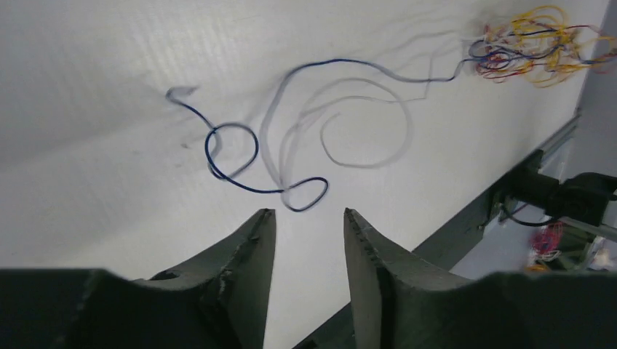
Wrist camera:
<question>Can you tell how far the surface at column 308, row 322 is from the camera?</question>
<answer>roughly 36.5 cm</answer>
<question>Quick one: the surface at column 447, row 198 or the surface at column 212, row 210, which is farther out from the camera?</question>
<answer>the surface at column 447, row 198</answer>
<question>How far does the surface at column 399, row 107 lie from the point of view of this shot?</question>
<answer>roughly 32.8 cm</answer>
